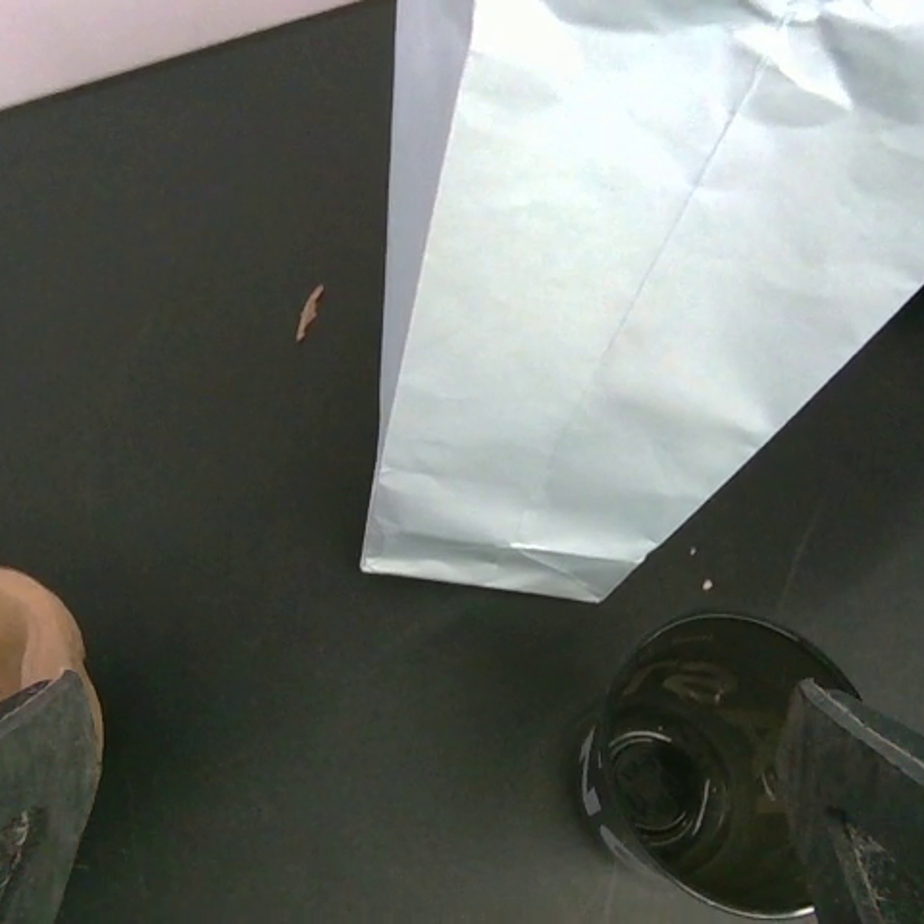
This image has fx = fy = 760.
How far does the TCP still need to travel forward to reach the level of the bag near column 667, row 206? [meters] Digits only.

0.103

How far does the TCP still need to travel forward to reach the level of the black cup near column 678, row 794? [meters] Digits only.

0.146

I want to point straight at the black cup near column 678, row 794. In my camera view, up or down?

down

If I want the jaws centered on the bag near column 667, row 206 vertically in the wrist view, how far up or down do I go? [meters] Digits only. Positive means up.

0.051

what's the side-to-side gap from the fingers to the black cup near column 678, row 794
[meters] Digits only. Use signs: + is left.

-0.096

